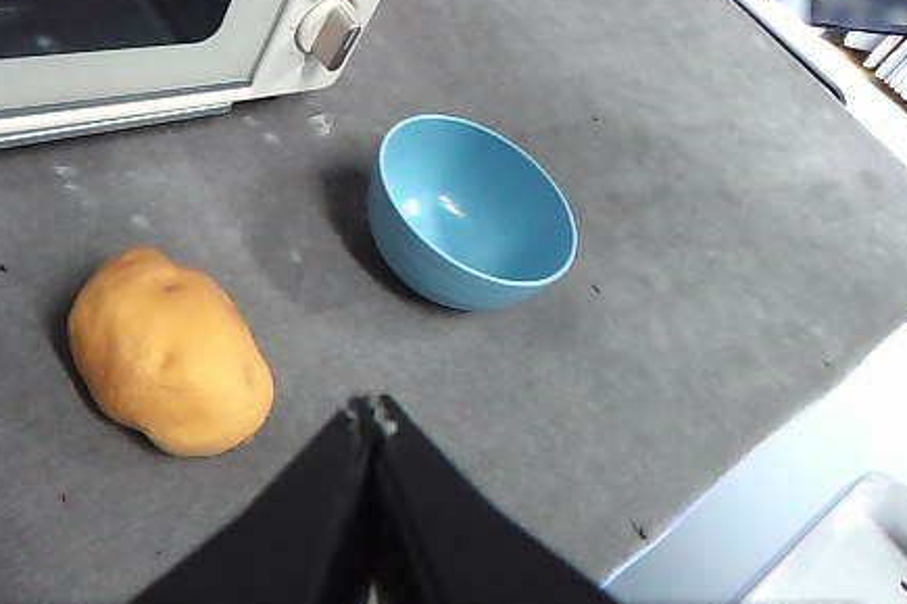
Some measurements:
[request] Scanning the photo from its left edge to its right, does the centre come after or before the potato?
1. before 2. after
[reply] 2
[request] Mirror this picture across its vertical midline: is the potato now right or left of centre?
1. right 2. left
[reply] 1
